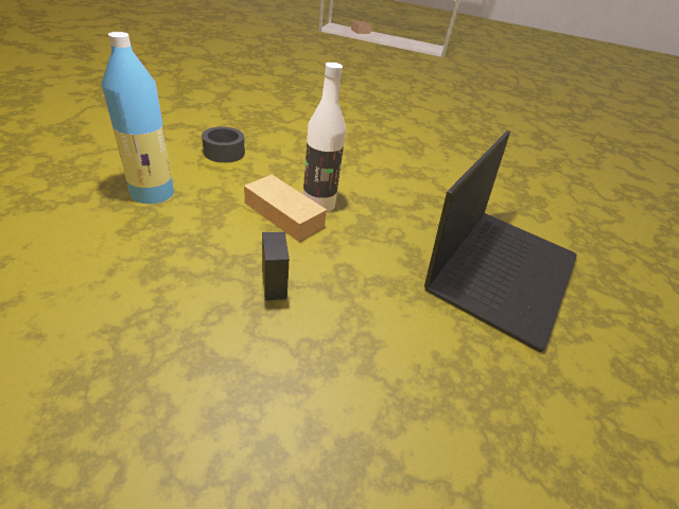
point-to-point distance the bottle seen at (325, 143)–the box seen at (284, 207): 150 millimeters
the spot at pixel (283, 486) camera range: 473 millimeters
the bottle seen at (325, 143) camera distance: 783 millimeters
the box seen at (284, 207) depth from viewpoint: 813 millimeters
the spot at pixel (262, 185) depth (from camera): 864 millimeters
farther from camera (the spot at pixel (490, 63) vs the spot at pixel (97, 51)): The spot at pixel (490, 63)
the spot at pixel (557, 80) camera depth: 1978 millimeters
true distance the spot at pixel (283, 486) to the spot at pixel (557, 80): 2204 millimeters
